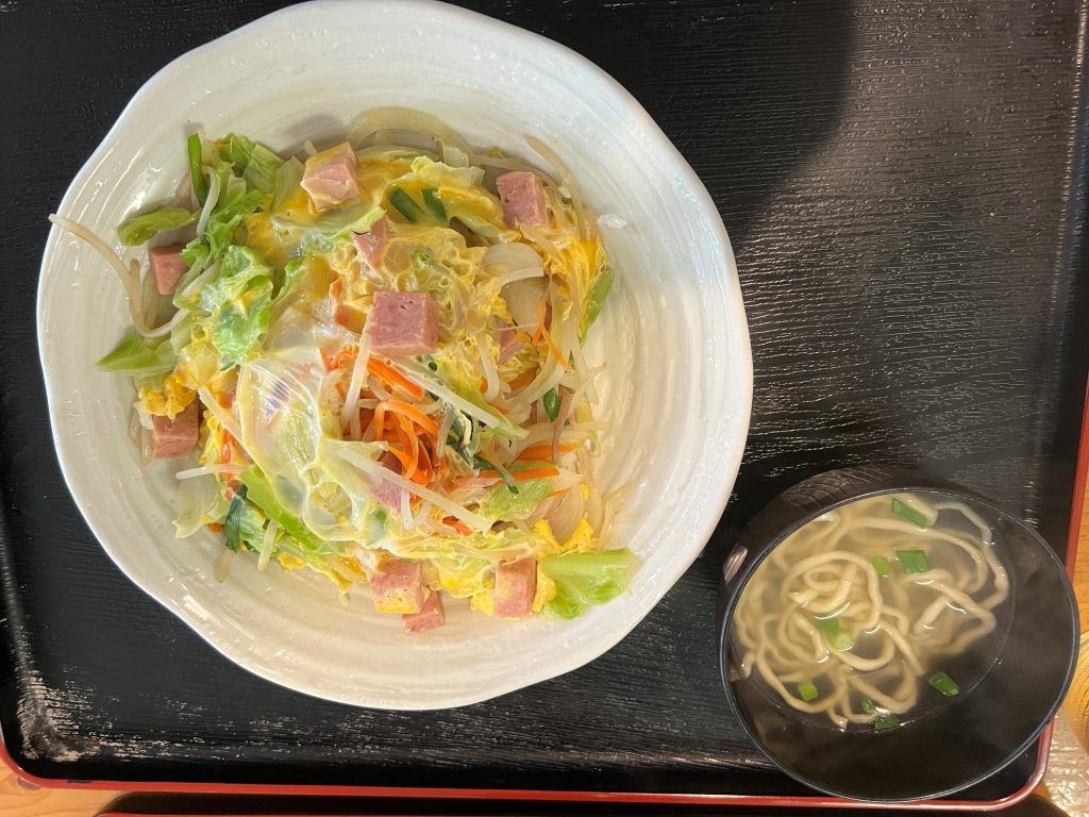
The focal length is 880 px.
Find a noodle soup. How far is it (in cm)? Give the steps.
Location: (875, 611)
Endpoints: (734, 666), (1008, 561)
Size in pixels = √((1008 - 734)² + (666 - 561)²) = 293 px
Physical size ≈ 10.8 cm
Distance from the camera = focal length · physical size / size in pixels = 880 · 10.8 / 293 = 32.4 cm
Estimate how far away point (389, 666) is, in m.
0.303
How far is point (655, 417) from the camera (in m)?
0.296
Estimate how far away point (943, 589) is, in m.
0.321
